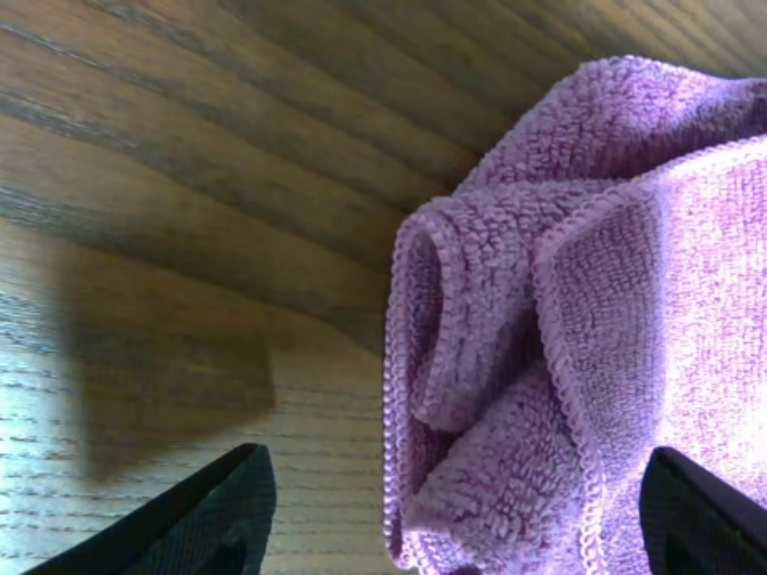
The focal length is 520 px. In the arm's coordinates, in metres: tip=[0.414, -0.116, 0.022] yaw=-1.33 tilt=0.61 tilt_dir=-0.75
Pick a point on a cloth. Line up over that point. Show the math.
Cloth: pixel (635, 301)
Spot straight below the gripper: (447, 471)
Error right in the picture ≈ 0.040 m
Error up in the picture ≈ 0.029 m
Picture right, in the arm's axes = (cos(yaw), sin(yaw)) = (cos(-1.33), sin(-1.33)) = (0.238, -0.971)
Picture up, in the arm's axes = (-sin(yaw), cos(yaw)) = (0.971, 0.238)
Move = error right × picture right + error up × picture up = 0.040 × (0.238, -0.971) + 0.029 × (0.971, 0.238) = (0.038, -0.032) m
Goal = tip + move = (0.414, -0.116) + (0.038, -0.032) = (0.452, -0.148) m
Distance to move = √(0.038² + (-0.032)²) = 0.050 m
Lined up already (within 0.02 m)? 0.050 ≥ 0.02, so no
